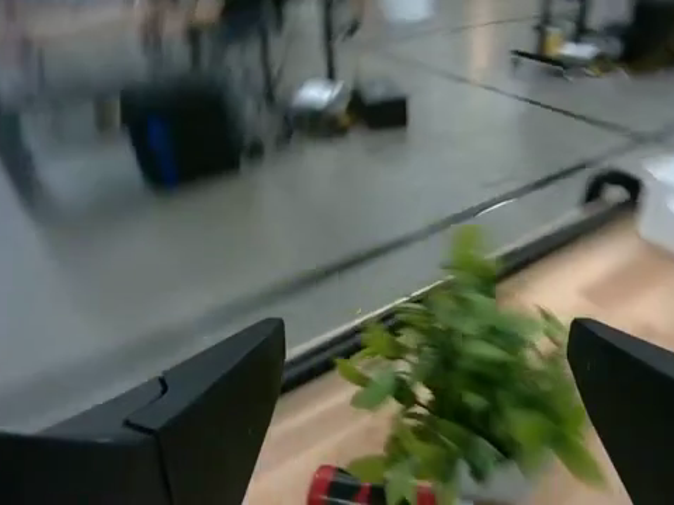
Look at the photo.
alignment offset from the gripper's centerline to the potted plant at <475, 366>: right by 0.032 meters, down by 0.070 meters
the potted plant at <475, 366> approach-axis distance ahead of gripper: 0.093 meters
